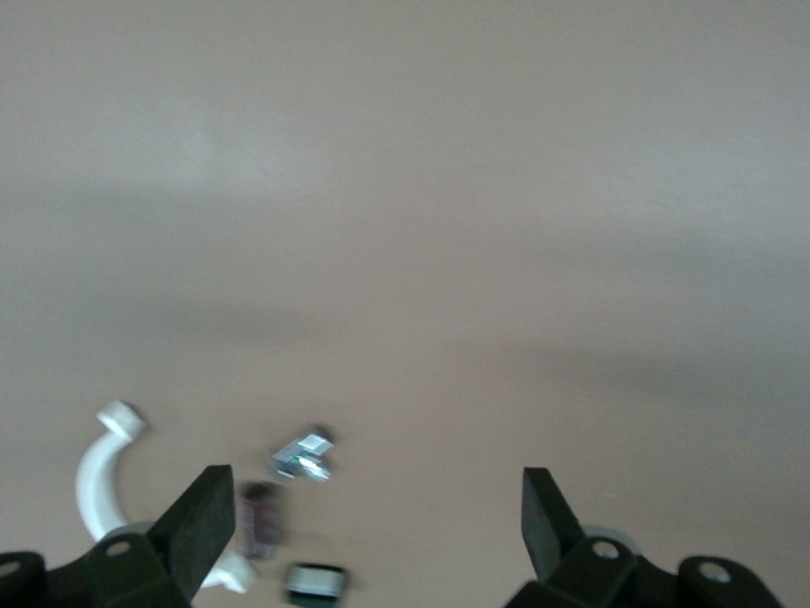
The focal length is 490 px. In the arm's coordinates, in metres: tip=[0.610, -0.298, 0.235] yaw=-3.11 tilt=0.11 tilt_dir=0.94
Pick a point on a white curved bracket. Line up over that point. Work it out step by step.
White curved bracket: pixel (103, 518)
Going straight down, the gripper lands at: (417, 333)
Gap right in the picture ≈ -0.292 m
Gap up in the picture ≈ -0.173 m
Picture right, in the arm's axes = (cos(yaw), sin(yaw)) = (cos(-3.11), sin(-3.11)) = (-1.000, -0.032)
Picture up, in the arm's axes = (-sin(yaw), cos(yaw)) = (0.032, -1.000)
Move = gap right × picture right + gap up × picture up = -0.292 × (-1.000, -0.032) + (-0.173) × (0.032, -1.000) = (0.286, 0.182) m
New position = tip + move = (0.610, -0.298) + (0.286, 0.182) = (0.896, -0.116) m
Distance to move = √(0.286² + 0.182²) = 0.339 m
Lined up before the move (within 0.02 m)? 0.339 ≥ 0.02, so no
